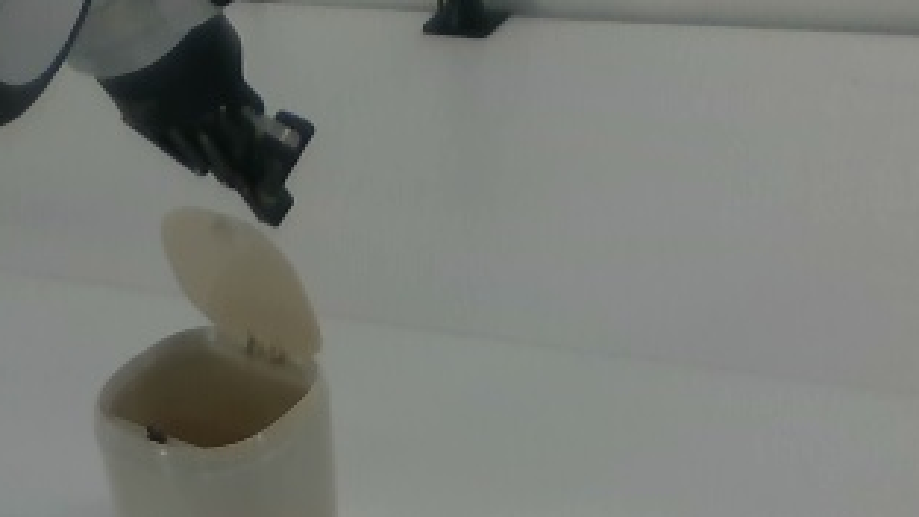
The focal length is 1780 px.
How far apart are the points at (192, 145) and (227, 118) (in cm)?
4.9
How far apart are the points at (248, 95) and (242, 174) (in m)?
0.06
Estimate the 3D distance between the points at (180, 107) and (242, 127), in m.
0.04
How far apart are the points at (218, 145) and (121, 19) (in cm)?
12.5
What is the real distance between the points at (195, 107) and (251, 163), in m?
0.09
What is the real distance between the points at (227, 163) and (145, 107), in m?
0.08
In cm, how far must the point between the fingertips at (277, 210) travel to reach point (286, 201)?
1.7
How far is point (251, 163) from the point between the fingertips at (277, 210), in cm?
4.9
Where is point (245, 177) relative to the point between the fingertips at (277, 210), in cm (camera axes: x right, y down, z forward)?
-2.0, -1.3, -5.2
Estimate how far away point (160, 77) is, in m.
0.90
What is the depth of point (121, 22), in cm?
86.0
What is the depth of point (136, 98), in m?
0.92
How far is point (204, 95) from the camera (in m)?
0.92
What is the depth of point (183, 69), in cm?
90.4
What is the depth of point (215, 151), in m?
0.97
